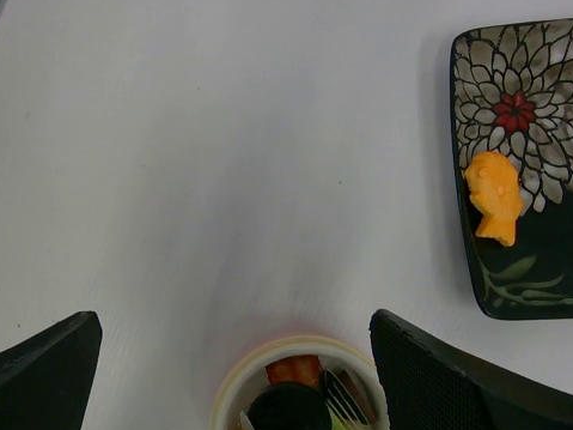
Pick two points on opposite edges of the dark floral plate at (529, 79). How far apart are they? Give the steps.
Actual size ≈ 19.1 cm
Edges: (528, 24), (528, 318)
Apparent size = 318 - 24 = 294 px
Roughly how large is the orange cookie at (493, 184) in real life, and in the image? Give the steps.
Actual size ≈ 6.1 cm
Edges: (487, 151), (504, 244)
Apparent size = sqrt((504 - 487)^2 + (244 - 151)^2) = 95 px
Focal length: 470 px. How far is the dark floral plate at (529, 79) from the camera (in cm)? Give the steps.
Depth = focal length * actual size / apparent size = 470 * 19.1 / 294 = 30.5 cm
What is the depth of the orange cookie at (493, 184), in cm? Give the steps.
Depth = focal length * actual size / apparent size = 470 * 6.1 / 95 = 30.2 cm
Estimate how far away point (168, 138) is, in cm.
32.7
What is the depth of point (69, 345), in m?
0.125
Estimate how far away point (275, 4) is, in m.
0.330
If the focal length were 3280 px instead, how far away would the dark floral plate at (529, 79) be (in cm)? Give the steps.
Depth = focal length * actual size / apparent size = 3280 * 19.1 / 294 = 213.1 cm
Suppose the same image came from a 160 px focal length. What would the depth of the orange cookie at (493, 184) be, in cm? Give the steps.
Depth = focal length * actual size / apparent size = 160 * 6.1 / 95 = 10.3 cm
